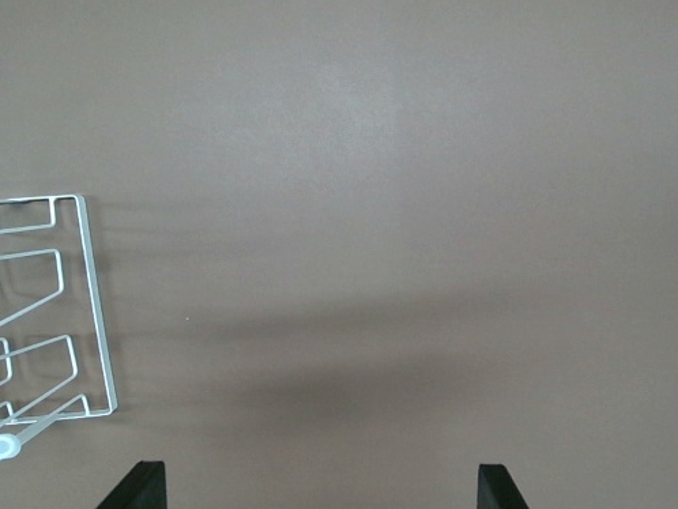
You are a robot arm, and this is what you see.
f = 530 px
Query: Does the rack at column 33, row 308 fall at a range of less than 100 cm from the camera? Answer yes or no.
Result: yes
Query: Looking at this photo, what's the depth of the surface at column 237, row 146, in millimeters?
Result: approximately 519 mm
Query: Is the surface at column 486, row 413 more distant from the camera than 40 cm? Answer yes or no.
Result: yes
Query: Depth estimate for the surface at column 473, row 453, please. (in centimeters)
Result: approximately 54.8 cm
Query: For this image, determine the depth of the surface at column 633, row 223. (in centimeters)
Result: approximately 51.8 cm
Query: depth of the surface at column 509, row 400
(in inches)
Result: approximately 21.3 in
